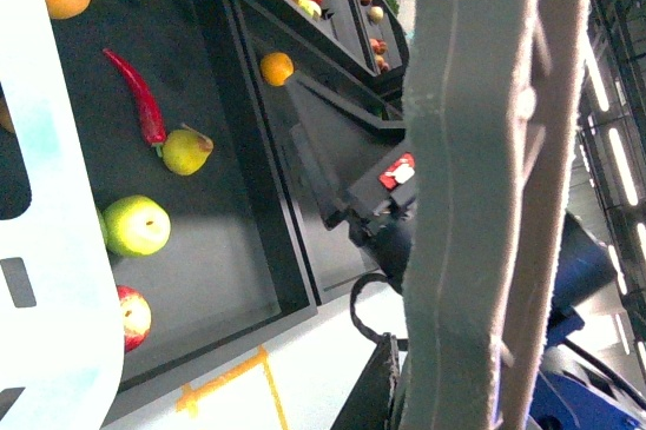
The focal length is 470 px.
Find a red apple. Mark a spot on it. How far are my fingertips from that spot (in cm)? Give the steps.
Where the fingertips would meet: at (417, 349), depth ≈ 10.2 cm
Red apple: at (134, 308), depth ≈ 52.5 cm
Forward = object depth - fingertip depth = 52.5 - 10.2 = 42.3 cm
Right of the fingertips ≈ -28.0 cm
Down from the fingertips ≈ 4.3 cm
Straight-line distance = √(forward² + right² + down²) = √(42.3² + (-28.0)² + 4.3²) = 50.9 cm
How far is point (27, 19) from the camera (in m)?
0.20
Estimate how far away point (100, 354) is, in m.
0.22
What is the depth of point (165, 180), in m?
0.71
